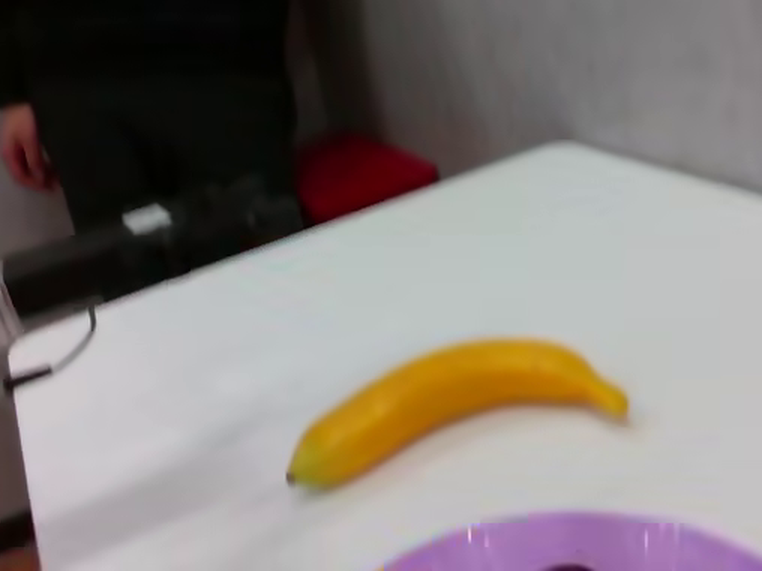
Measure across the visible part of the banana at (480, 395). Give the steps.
Actual size ≈ 16.7 cm
Endpoints: (302, 438), (592, 369)
Apparent size = √((592 - 302)² + (438 - 369)²) = 298 px
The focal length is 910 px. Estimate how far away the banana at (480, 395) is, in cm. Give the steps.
Depth = focal length · actual size / apparent size = 910 · 16.7 / 298 = 51.0 cm
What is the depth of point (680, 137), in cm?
78.5
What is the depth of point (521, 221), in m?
0.783
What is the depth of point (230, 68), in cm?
128.9
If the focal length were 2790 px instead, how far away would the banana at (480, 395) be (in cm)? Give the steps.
Depth = focal length · actual size / apparent size = 2790 · 16.7 / 298 = 156.4 cm
